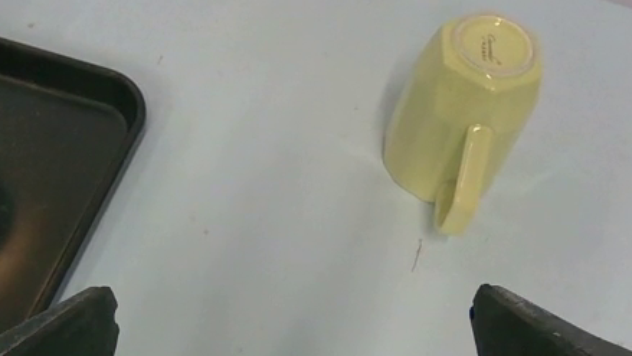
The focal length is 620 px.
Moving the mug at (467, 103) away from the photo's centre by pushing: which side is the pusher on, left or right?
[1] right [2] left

2

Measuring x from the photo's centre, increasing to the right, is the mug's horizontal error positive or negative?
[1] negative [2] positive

2

